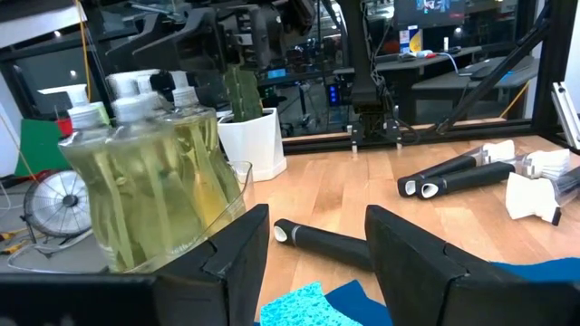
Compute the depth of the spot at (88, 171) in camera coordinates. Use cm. It's about 30.3 centimeters away.
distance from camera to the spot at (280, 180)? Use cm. I'd estimate 64.5 centimeters.
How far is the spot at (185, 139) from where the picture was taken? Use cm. Depth: 35.1 centimeters.
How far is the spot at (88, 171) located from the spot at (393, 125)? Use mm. I'd say 652 millimeters.
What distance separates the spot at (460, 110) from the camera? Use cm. Looks like 70.7 centimeters.
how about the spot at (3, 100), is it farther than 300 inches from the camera no
